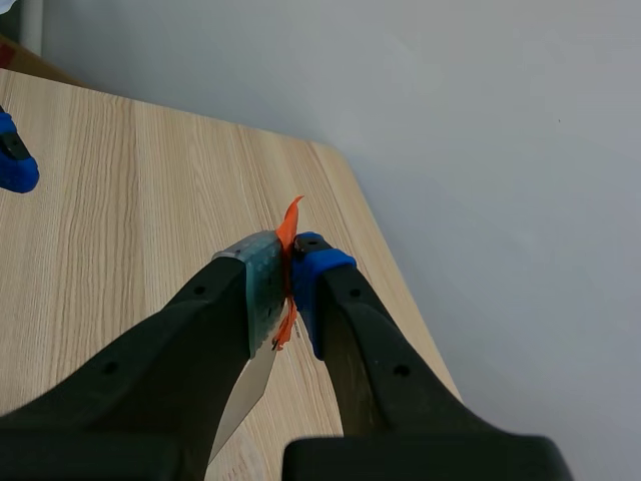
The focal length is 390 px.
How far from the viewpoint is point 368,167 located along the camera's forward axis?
81.1cm

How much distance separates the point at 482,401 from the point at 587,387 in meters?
0.297

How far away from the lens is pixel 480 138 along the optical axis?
72.3cm

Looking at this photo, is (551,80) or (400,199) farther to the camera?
(400,199)

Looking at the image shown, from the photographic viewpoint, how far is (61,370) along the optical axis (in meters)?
0.331

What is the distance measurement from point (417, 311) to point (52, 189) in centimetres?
50.9

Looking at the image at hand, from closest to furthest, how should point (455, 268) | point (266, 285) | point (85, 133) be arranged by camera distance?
point (266, 285)
point (85, 133)
point (455, 268)

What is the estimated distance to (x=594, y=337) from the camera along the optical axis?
965 millimetres

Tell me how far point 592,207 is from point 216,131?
718mm

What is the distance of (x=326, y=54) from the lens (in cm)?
67.2

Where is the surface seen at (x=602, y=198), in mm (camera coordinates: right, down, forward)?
(528, -74, 741)

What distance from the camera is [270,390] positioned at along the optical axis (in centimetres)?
41.3

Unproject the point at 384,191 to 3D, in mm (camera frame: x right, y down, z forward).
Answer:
(123, -98, 838)

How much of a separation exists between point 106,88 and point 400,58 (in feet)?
1.930

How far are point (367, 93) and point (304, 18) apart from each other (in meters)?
0.164

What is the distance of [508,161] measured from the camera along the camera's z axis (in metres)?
0.739

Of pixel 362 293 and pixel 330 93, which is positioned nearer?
pixel 362 293

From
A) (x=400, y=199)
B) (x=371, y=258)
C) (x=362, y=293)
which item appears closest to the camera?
(x=362, y=293)

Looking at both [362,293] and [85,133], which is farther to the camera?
[85,133]

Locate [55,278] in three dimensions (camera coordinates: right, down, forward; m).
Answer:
(-0.263, 0.039, 0.377)

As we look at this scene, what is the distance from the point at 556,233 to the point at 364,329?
0.871 meters

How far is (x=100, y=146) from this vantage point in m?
0.506

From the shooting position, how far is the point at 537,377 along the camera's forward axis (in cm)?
110.2
